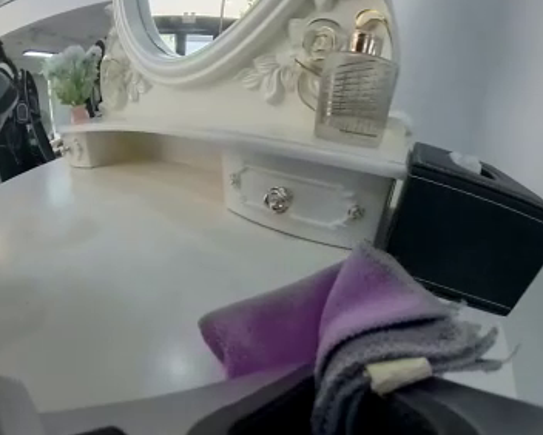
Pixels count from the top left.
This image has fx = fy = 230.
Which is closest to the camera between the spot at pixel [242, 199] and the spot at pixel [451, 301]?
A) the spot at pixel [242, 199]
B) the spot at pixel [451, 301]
B
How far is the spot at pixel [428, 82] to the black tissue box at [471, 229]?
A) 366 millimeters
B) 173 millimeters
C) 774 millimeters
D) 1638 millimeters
A
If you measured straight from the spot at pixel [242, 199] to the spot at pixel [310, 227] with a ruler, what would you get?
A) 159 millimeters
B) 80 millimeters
B
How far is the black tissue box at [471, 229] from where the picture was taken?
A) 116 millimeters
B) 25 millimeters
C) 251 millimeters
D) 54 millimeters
A
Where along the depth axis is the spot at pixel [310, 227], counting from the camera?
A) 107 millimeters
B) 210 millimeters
B
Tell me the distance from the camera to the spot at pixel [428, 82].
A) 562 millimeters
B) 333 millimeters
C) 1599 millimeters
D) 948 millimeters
B
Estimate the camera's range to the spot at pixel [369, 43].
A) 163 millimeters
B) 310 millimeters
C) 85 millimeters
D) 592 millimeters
A
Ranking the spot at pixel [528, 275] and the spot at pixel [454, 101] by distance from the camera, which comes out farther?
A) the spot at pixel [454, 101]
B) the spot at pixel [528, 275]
A
